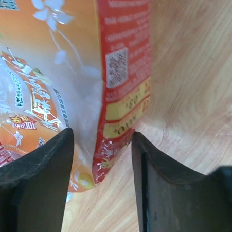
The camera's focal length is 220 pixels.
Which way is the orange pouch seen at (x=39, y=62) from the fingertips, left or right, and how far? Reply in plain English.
Roughly 3 cm to the left for the orange pouch seen at (x=39, y=62).

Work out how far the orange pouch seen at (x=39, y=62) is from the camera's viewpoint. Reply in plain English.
The orange pouch seen at (x=39, y=62) sits about 11 cm away.

